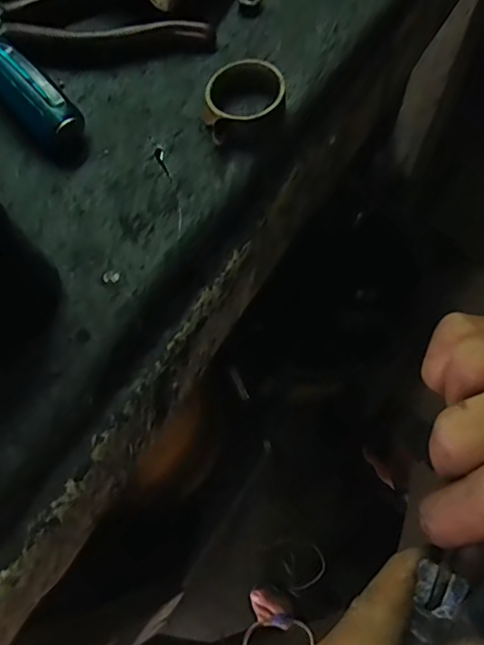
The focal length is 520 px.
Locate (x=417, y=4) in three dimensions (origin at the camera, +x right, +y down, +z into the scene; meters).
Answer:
(0.120, -0.217, 0.353)

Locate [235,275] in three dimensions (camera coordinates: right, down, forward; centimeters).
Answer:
(-0.4, -2.7, 29.8)

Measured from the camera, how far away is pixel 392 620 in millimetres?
175

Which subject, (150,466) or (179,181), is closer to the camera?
(179,181)

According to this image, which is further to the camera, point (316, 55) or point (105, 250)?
point (316, 55)

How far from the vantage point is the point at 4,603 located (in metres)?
0.24

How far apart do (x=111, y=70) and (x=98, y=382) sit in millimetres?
193

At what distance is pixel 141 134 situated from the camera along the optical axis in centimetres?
29.5

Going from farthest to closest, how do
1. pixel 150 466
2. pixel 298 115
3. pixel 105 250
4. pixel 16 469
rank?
pixel 150 466, pixel 298 115, pixel 105 250, pixel 16 469

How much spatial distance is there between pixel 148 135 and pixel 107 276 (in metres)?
0.09

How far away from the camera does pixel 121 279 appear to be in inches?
10.26

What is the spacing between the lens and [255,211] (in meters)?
0.30

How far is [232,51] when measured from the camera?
0.31 metres

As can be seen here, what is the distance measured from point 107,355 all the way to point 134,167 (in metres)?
0.11

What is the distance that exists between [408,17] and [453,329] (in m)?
0.26

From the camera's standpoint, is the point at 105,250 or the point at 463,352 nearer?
the point at 463,352

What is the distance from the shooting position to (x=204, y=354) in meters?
0.31

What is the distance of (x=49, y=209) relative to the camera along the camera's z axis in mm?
282

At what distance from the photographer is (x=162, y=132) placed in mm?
294

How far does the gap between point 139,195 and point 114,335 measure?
8.0 centimetres

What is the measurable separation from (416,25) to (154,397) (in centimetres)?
32.2

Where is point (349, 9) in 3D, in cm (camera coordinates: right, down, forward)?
(6.5, -19.1, 31.6)

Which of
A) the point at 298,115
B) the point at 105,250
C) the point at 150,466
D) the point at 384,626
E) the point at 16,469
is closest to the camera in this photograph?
the point at 384,626
